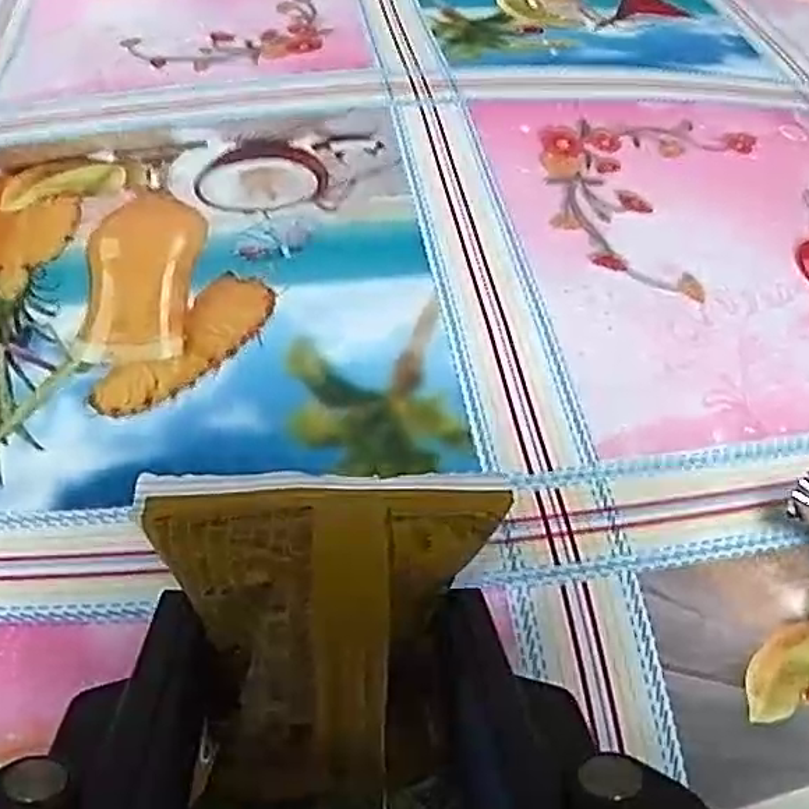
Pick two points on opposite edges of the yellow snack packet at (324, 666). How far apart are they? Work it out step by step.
Actual span: about 4.2 cm
Endpoints: (324, 479), (325, 799)
Span in the image = sqrt((325 - 324)^2 + (799 - 479)^2) = 320 px
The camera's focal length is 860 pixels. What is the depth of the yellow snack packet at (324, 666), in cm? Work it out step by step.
Depth = focal length * actual span / span in the image = 860 * 4.2 / 320 = 11.3 cm
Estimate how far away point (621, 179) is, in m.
0.213
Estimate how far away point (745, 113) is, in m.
0.239
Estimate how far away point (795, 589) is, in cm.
13.5
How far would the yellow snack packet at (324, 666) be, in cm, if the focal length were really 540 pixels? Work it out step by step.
Depth = focal length * actual span / span in the image = 540 * 4.2 / 320 = 7.1 cm
